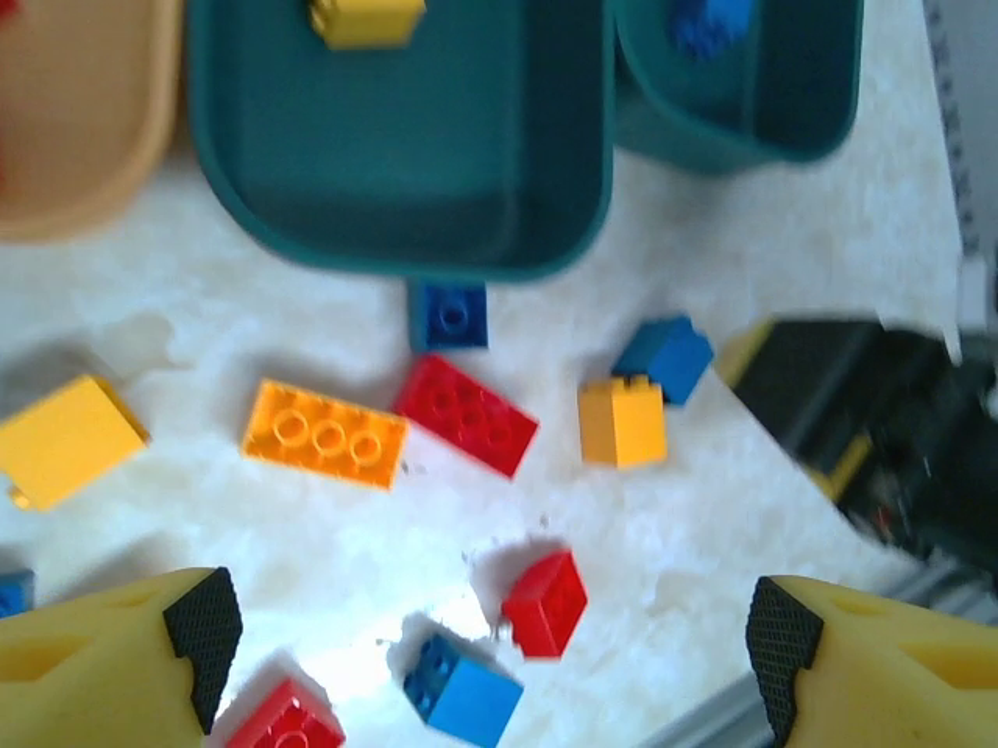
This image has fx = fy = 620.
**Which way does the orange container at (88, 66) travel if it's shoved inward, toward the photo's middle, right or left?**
Right.

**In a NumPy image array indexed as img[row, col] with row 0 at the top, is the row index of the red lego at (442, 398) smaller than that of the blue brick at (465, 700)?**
Yes.

